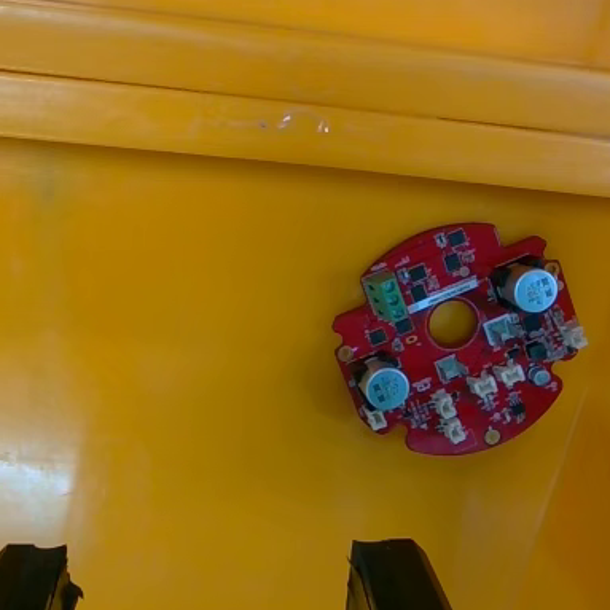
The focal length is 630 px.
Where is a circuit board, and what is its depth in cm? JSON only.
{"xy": [523, 314], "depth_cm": 23.3}
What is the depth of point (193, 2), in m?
0.203
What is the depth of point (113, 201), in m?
0.221
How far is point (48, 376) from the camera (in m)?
0.241
